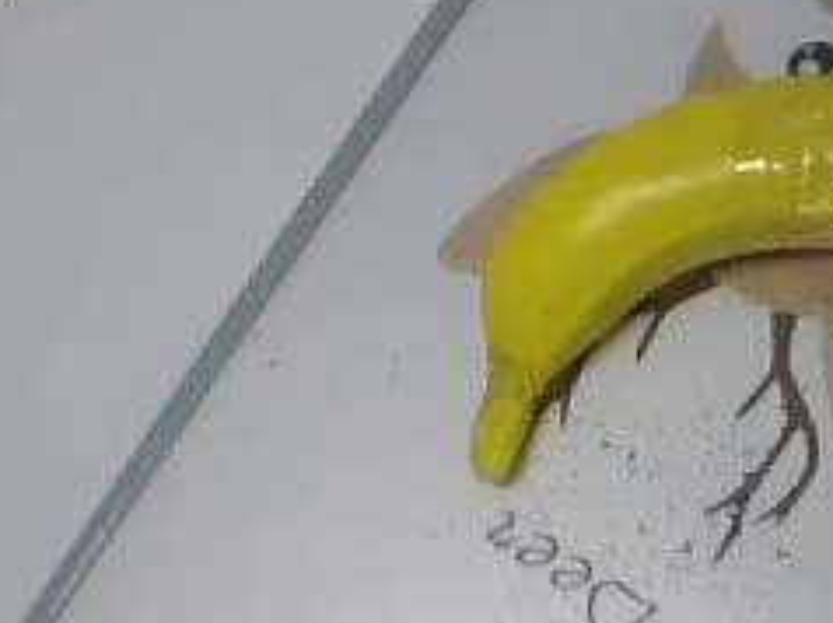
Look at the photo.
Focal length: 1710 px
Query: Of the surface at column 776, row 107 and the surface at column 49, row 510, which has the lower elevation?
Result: surface at column 49, row 510
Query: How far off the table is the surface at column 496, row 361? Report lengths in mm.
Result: 19
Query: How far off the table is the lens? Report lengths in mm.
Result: 379
